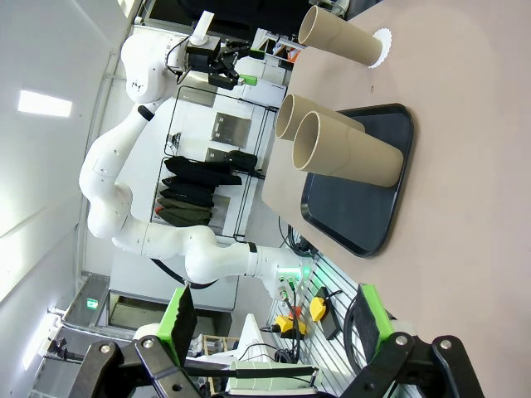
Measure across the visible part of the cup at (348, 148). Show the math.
Physical span ~ 7.4 cm
Endpoints: (343, 178), (353, 127)
Span in pixels = sqrt((353 - 343)**2 + (178 - 127)**2) = 52 px
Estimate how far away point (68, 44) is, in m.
2.364
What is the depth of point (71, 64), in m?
2.598
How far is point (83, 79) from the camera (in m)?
3.000
